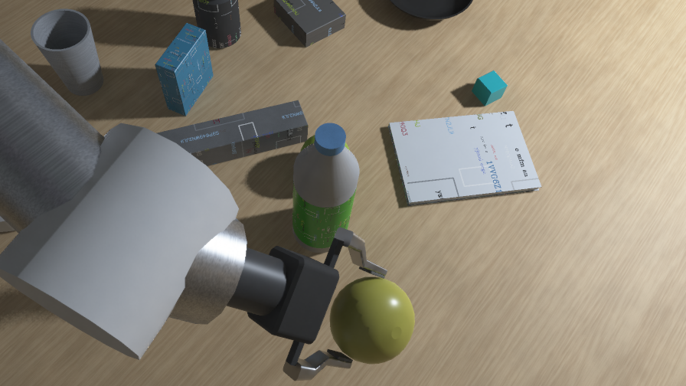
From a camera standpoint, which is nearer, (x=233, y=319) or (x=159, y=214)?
(x=159, y=214)

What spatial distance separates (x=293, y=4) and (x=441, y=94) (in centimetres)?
26.1

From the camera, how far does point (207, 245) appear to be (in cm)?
39.1

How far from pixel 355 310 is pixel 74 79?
529mm

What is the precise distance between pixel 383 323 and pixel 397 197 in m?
0.320

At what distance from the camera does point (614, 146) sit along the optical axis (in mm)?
853

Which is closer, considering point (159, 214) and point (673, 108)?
point (159, 214)

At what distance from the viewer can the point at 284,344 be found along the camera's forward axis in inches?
26.82

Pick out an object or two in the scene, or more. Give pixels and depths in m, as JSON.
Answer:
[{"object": "cup", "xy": [73, 59], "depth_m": 0.746}, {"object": "block", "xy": [489, 88], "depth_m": 0.844}, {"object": "box", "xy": [243, 133], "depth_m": 0.764}]

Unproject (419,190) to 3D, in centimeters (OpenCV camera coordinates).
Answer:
(10.0, -0.4, 78.0)

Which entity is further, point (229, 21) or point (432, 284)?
point (229, 21)

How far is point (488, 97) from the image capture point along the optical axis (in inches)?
33.41

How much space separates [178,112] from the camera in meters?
0.816

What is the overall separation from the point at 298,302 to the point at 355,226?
1.045ft

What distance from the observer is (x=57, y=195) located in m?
0.355

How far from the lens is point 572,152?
0.842 m

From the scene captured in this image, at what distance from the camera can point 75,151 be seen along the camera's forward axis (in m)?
0.366

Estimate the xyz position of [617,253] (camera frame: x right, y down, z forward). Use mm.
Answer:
(358, 78, 772)
